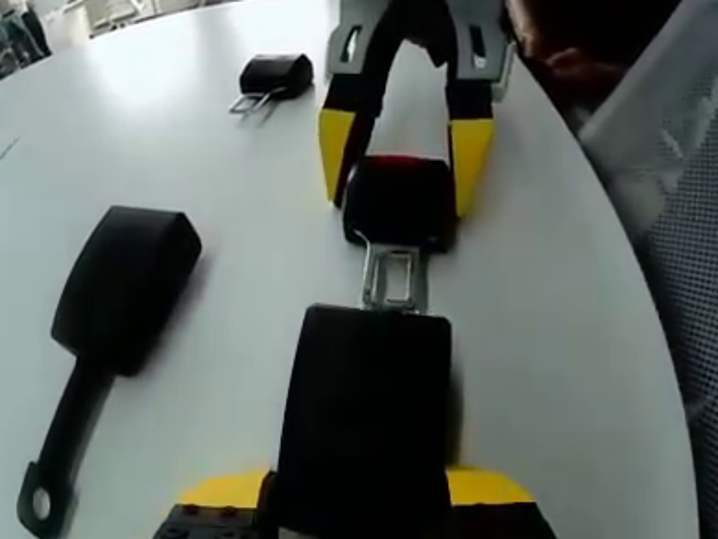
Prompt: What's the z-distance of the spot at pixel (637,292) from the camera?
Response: ~16.6 centimeters

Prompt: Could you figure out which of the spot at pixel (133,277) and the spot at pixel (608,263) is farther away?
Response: The spot at pixel (608,263)

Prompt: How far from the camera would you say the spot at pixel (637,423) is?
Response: ~12.6 centimeters

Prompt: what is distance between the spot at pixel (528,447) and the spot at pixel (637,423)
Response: ~5.6 centimeters

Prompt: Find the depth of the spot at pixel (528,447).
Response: ~12.4 centimeters

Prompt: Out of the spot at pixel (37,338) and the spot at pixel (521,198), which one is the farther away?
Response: The spot at pixel (521,198)

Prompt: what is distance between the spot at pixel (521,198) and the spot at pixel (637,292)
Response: ~8.4 centimeters

